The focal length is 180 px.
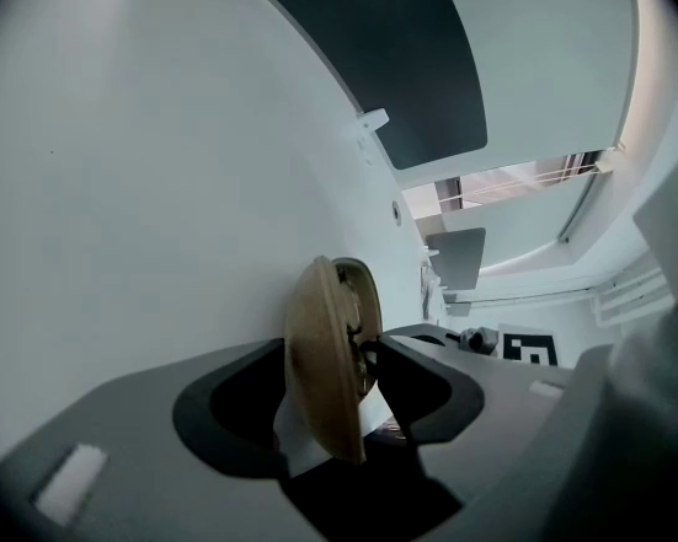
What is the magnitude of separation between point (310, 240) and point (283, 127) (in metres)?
0.105

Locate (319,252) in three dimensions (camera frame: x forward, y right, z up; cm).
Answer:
(15.8, -1.7, 1.6)

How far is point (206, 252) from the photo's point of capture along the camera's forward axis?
0.268 feet

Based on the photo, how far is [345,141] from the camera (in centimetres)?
22.6

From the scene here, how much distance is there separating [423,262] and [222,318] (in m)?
0.590

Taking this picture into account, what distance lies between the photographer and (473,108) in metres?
0.255

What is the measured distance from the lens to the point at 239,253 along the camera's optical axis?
9.8 centimetres

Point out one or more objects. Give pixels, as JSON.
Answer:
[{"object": "open case", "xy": [319, 307]}, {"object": "white counter", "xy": [129, 187]}]

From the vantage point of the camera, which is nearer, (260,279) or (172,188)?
(172,188)

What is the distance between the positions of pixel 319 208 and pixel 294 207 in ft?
0.104

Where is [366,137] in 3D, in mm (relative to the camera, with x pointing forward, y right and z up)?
(304, 54, 258)

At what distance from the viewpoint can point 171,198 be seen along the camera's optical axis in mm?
66

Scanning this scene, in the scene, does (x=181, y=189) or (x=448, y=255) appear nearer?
(x=181, y=189)

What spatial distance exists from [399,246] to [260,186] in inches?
12.38

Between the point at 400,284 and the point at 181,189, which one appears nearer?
the point at 181,189

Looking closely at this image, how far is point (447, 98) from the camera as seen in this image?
25.1 cm

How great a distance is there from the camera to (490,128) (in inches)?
15.51

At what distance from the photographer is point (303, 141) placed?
0.502 ft
